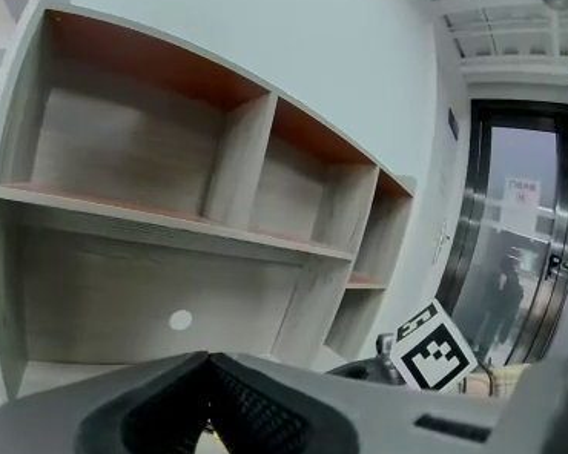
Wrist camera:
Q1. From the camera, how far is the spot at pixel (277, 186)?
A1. About 20.4 in

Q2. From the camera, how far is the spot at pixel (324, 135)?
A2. About 17.1 in

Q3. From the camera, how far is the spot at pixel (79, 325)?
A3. About 11.2 in

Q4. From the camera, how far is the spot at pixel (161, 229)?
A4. About 13.8 in

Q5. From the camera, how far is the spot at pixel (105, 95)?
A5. About 10.3 in

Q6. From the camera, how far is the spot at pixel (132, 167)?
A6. About 12.3 in

